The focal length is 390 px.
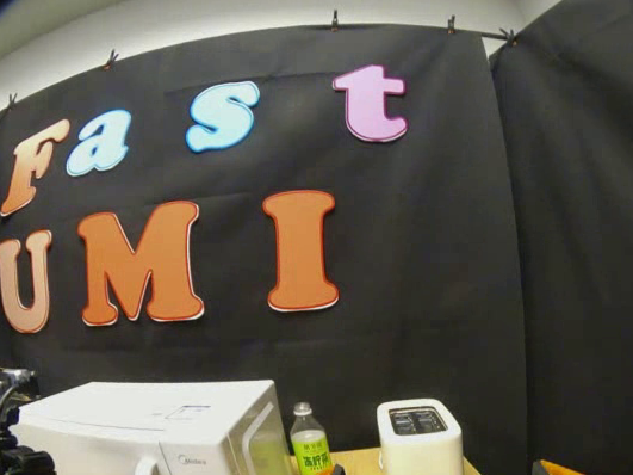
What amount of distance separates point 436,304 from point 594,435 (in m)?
0.54

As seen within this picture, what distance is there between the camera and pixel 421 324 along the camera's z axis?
34.82 inches

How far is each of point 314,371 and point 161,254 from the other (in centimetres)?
50.0

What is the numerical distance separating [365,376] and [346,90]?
869 millimetres

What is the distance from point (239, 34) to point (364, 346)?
1149 mm

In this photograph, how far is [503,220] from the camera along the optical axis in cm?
94.6

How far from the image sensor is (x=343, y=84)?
1.02 meters

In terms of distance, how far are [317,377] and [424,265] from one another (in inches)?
16.17

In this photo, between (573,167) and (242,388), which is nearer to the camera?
(242,388)

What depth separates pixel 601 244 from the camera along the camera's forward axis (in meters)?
0.68

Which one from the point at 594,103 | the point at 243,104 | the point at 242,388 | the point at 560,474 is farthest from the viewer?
the point at 243,104

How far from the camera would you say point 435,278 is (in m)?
0.91

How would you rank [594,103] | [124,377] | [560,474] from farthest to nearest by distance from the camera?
[124,377] → [594,103] → [560,474]

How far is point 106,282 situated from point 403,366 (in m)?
0.81

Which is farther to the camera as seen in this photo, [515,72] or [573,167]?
[515,72]

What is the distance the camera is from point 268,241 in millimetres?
925

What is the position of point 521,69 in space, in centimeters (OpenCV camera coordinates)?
(61.1, -67.2, 103.1)

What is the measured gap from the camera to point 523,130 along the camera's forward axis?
1.00m

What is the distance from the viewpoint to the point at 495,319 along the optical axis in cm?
87.9

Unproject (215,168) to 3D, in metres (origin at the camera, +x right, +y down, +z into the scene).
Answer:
(-0.270, -0.204, 0.961)

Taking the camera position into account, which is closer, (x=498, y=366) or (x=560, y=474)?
(x=560, y=474)

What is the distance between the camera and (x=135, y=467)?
0.34 metres

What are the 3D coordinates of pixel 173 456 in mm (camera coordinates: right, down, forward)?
(-180, 252, 338)
